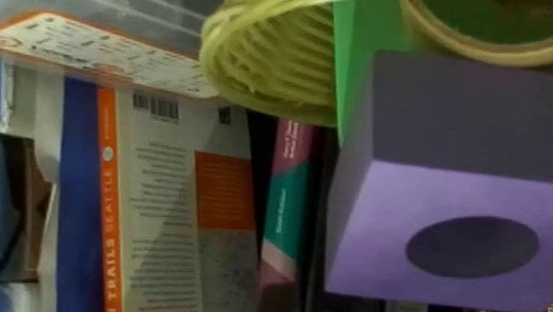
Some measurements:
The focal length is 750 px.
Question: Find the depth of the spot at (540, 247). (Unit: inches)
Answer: 7.9 in.

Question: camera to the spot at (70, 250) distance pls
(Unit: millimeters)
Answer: 399 mm.

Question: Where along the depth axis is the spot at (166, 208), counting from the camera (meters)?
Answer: 0.426 m.

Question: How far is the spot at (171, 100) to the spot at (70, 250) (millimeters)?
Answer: 99 mm.

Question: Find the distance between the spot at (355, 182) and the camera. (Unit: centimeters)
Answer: 20.0 cm.

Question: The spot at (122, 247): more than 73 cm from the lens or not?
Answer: No.

